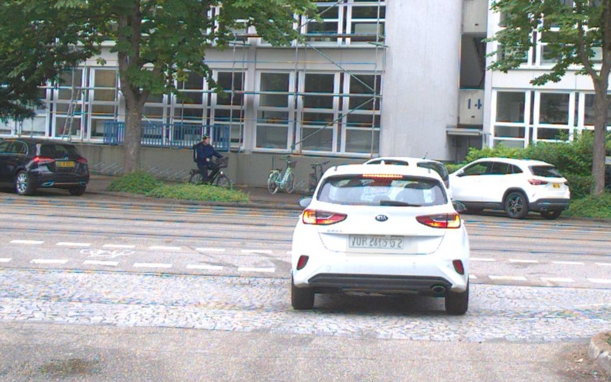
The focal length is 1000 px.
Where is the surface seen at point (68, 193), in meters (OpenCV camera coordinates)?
(-6.56, 0.06, 28.27)

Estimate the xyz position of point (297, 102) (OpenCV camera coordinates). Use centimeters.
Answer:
(-30, -308, 3674)

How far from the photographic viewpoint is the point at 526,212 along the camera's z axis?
88.5ft

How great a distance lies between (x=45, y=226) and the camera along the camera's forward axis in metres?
17.8

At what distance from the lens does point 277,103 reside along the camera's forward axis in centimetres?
3932

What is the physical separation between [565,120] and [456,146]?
499 centimetres

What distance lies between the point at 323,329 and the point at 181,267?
18.1ft

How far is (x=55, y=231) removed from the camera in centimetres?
1727

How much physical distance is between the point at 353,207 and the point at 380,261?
0.57 metres

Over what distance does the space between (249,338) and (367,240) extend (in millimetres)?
1954

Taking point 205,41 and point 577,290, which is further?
point 205,41

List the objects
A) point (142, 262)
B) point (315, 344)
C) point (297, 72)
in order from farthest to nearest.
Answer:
point (297, 72) > point (142, 262) > point (315, 344)

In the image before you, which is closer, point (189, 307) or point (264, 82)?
point (189, 307)

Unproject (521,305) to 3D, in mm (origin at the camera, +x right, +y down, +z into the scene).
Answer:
(2448, 1241, 11284)

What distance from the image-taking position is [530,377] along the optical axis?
693 centimetres

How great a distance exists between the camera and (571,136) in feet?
130

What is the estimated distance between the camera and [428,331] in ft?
29.3

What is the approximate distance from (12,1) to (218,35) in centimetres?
682

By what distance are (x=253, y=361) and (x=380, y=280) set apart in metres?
2.65

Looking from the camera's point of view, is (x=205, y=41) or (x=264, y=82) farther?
(x=264, y=82)

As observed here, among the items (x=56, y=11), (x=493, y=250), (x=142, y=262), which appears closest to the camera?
(x=142, y=262)

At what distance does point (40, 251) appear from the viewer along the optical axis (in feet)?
48.8

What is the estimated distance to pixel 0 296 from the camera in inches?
399
